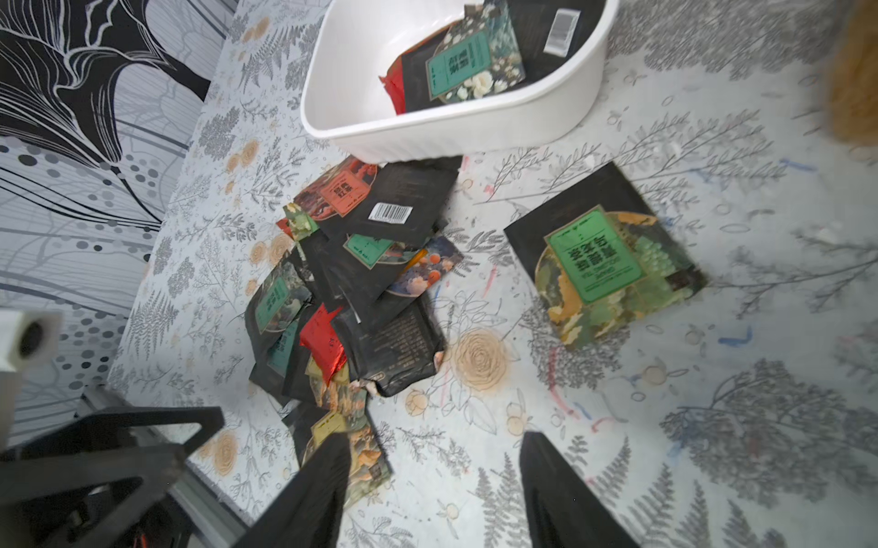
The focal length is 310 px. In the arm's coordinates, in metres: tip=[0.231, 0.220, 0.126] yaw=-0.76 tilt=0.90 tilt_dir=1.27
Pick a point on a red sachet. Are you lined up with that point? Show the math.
Red sachet: pixel (318, 337)
Going straight down, the gripper lands at: (525, 417)
Gap right in the picture ≈ -0.160 m
Gap up in the picture ≈ 0.049 m
Picture right, in the arm's axes = (cos(yaw), sin(yaw)) = (cos(-0.76), sin(-0.76)) = (0.725, -0.689)
Picture up, in the arm's axes = (-sin(yaw), cos(yaw)) = (0.689, 0.725)
Move = gap right × picture right + gap up × picture up = -0.160 × (0.725, -0.689) + 0.049 × (0.689, 0.725) = (-0.082, 0.146) m
Goal = tip + move = (0.231, 0.220) + (-0.082, 0.146) = (0.149, 0.366) m
Length of the move = √((-0.082)² + 0.146²) = 0.167 m
Lined up (within 0.02 m)? 0.167 ≥ 0.02, so no
